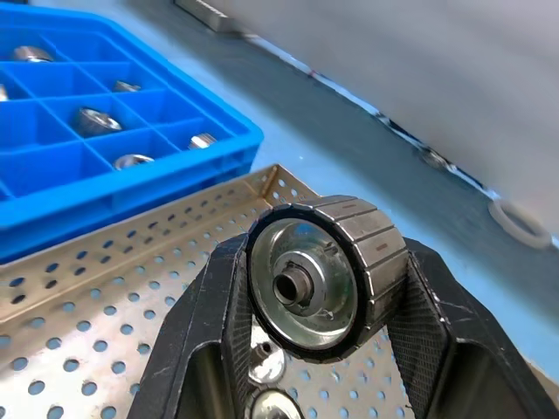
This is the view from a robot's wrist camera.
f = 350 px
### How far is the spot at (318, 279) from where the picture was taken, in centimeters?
Around 7.6 centimeters.

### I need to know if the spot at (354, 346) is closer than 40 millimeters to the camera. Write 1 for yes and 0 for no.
0

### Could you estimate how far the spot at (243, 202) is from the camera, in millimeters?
Roughly 296 millimeters.

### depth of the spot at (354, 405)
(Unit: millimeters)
Depth: 204 millimeters.

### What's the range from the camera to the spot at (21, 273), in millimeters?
About 154 millimeters from the camera.

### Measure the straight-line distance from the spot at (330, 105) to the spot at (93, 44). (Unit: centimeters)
That's roughly 37.8 centimeters.

